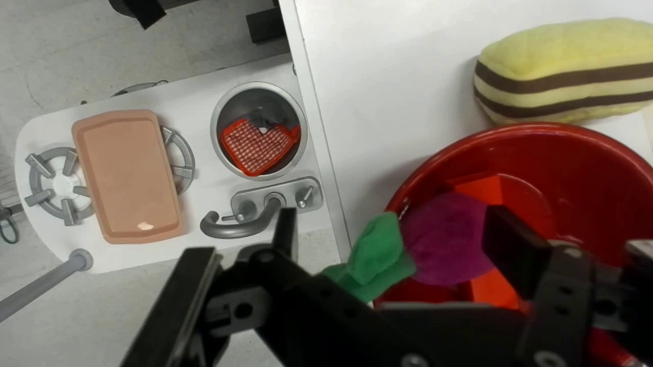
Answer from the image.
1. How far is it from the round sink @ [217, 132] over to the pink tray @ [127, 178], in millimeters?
171 mm
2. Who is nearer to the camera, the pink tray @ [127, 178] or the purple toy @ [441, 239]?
the purple toy
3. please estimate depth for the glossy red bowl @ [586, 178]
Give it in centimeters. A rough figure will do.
20 cm
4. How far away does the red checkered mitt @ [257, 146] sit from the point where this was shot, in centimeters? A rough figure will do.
63 cm
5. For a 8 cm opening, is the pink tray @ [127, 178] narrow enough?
no
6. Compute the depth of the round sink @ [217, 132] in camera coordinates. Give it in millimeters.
624 mm
